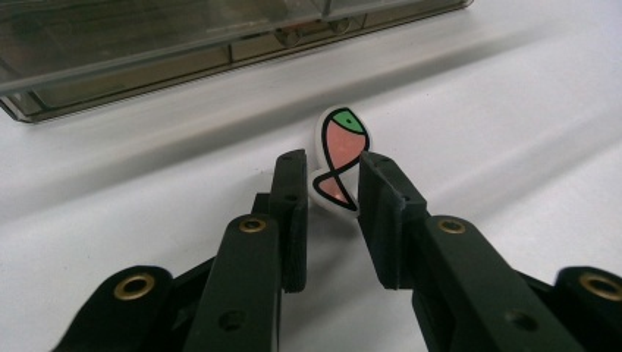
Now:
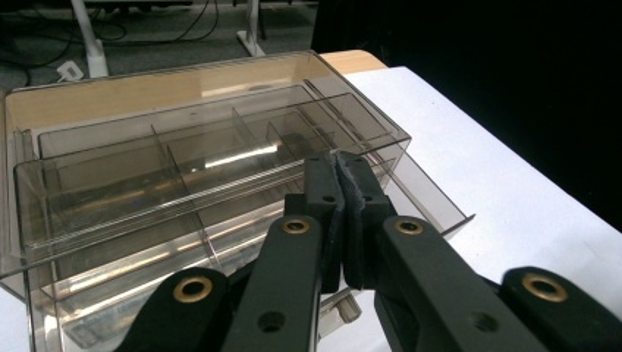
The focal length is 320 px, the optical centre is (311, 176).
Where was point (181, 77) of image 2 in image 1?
out of view
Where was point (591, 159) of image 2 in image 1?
out of view
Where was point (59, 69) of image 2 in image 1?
out of view
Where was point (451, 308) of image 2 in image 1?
on the gripper
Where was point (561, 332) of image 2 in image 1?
on the gripper
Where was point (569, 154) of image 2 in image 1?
out of view
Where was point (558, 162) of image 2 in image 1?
out of view
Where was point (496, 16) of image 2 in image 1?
out of view
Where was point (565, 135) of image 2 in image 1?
out of view
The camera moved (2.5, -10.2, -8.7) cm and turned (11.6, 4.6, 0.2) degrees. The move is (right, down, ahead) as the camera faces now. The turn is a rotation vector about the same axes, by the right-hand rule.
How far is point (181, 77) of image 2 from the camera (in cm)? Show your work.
In image 1: out of view, so can't triangulate
Depth by eye ~ 24.7 cm
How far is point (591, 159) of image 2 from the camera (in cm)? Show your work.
In image 1: out of view, so can't triangulate
Depth by eye ~ 79.0 cm
